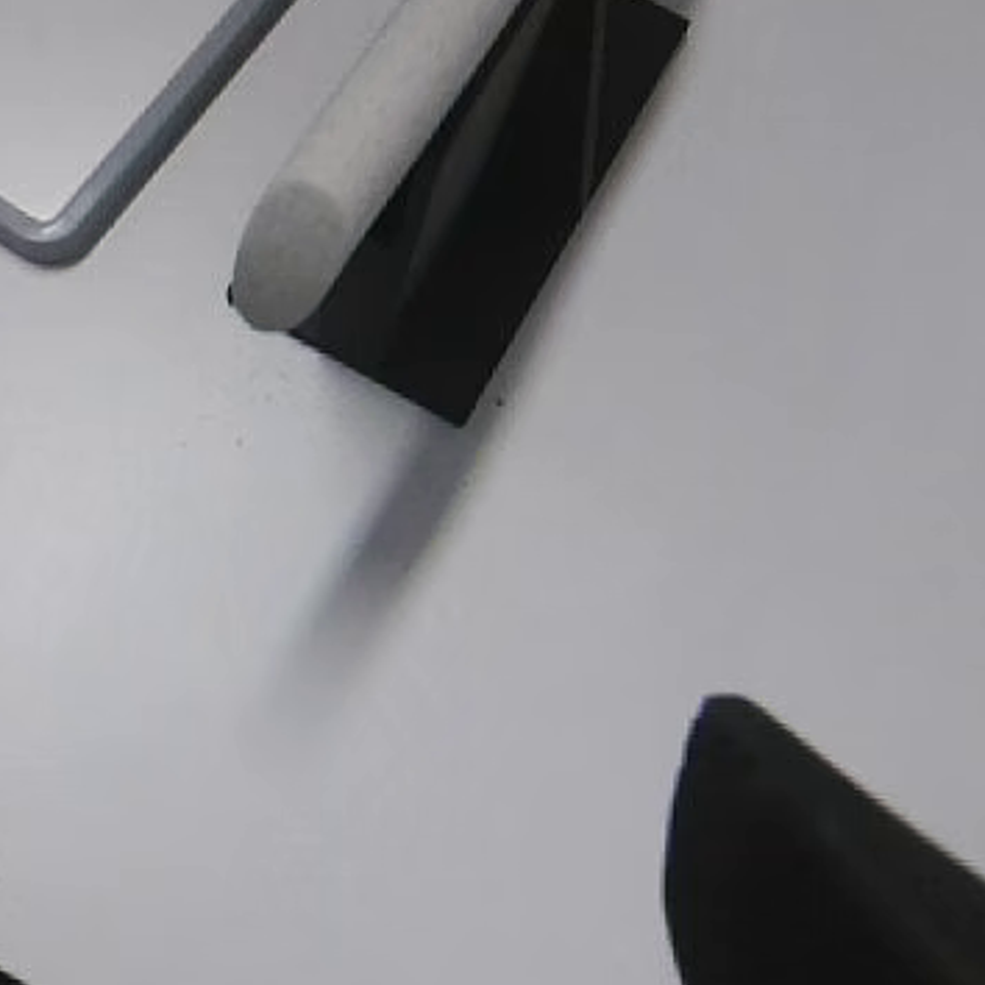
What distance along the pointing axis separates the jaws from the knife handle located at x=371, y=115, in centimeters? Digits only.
15.3
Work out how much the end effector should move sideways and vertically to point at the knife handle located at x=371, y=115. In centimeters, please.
right by 1.0; up by 4.0
